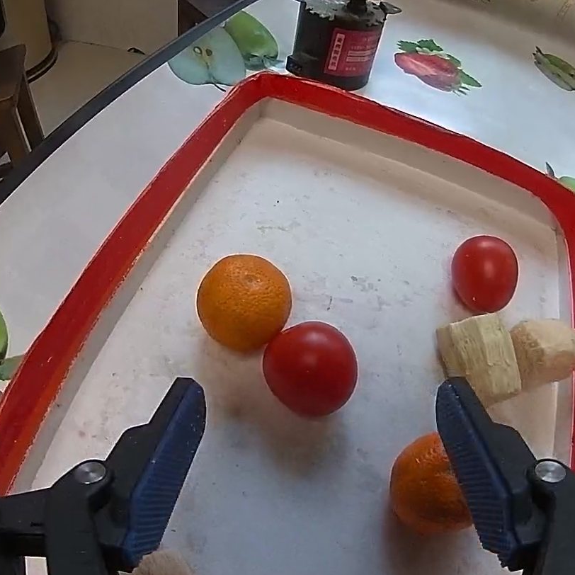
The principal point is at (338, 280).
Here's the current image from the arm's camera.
Q1. What is the 3D position of the beige chunk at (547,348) relative to the camera, given as x, y, z in cm with axes x right, y up, z backward?
A1. [9.2, -3.1, -15.6]

